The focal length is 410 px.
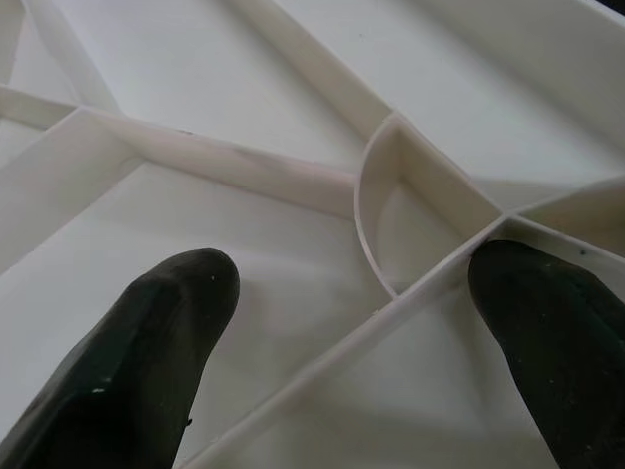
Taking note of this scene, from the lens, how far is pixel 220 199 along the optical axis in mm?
132

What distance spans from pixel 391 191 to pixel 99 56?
137 mm

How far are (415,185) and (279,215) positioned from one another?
4.1 cm

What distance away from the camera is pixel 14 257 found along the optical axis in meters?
0.133

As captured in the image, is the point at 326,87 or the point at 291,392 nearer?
the point at 291,392

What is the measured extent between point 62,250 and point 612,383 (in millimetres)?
148

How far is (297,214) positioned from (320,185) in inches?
0.48

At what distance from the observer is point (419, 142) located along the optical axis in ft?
0.378

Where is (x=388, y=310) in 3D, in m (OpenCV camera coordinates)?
(0.018, 0.018, 0.097)

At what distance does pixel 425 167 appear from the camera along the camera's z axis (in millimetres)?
112

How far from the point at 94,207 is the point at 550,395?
0.461ft

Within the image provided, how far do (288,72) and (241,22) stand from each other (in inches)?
1.50

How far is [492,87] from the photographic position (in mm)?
124

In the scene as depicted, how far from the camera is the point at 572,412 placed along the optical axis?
0.063 metres

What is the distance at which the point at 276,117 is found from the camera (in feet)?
0.451

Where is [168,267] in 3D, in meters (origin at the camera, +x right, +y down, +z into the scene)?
(-0.028, 0.006, 0.080)

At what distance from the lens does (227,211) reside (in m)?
0.129

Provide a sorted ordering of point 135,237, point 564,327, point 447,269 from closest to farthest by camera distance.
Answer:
point 564,327
point 447,269
point 135,237

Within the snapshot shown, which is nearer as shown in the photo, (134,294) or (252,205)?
(134,294)

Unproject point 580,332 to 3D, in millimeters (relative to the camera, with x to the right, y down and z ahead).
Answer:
(42, 15, 62)

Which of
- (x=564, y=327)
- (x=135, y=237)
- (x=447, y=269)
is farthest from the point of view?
(x=135, y=237)

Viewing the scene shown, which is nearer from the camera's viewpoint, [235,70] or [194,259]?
[194,259]

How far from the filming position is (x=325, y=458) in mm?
91
